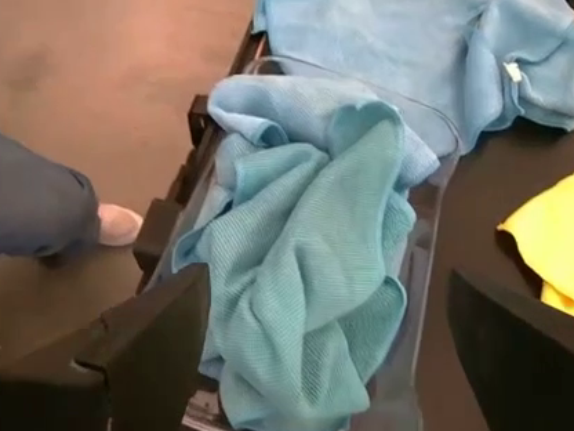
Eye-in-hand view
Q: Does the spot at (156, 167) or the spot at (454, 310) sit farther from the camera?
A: spot at (156, 167)
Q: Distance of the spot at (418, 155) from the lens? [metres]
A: 0.291
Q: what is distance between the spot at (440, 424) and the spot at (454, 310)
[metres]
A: 0.286
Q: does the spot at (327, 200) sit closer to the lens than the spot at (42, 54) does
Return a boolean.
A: True
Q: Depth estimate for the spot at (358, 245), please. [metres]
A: 0.261
